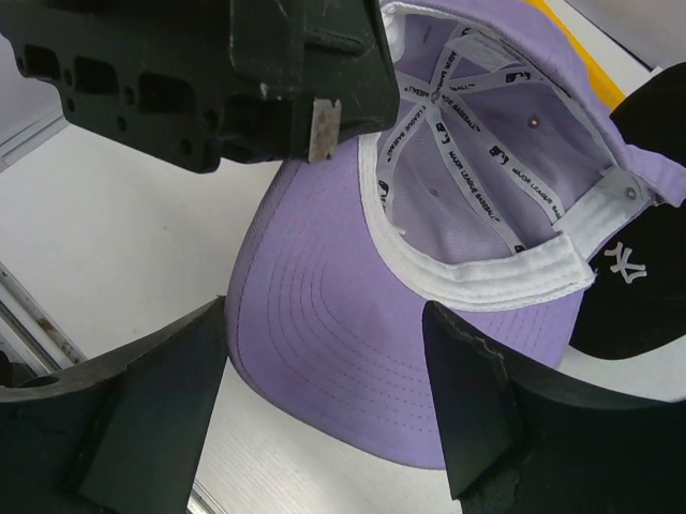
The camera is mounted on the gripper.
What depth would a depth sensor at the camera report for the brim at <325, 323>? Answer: Approximately 16.4 centimetres.
